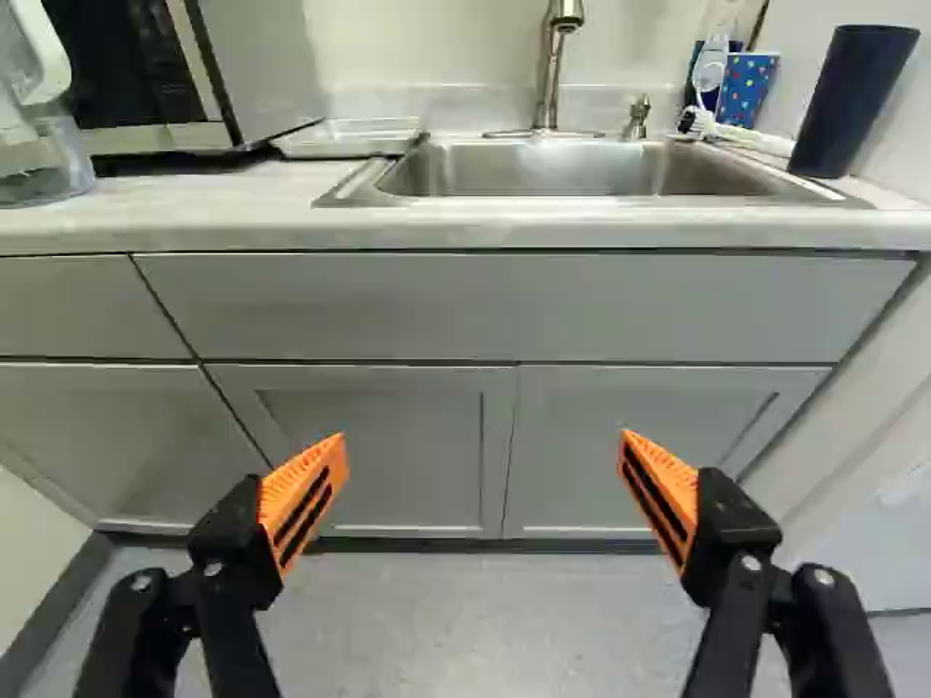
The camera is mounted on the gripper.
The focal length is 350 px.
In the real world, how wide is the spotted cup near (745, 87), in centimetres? 8.2
